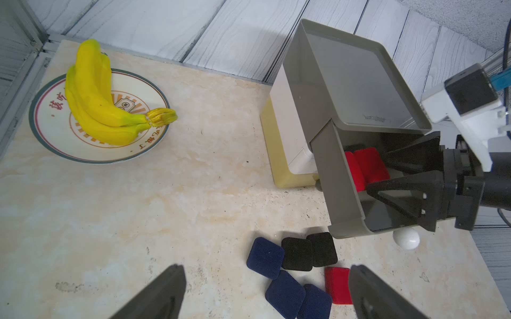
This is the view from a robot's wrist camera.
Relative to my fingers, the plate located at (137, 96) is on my left.
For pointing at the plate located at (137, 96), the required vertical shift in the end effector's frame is up.
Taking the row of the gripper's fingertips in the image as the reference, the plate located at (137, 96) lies above it.
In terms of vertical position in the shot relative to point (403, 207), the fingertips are further down.
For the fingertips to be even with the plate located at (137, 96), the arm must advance 32.0 cm.
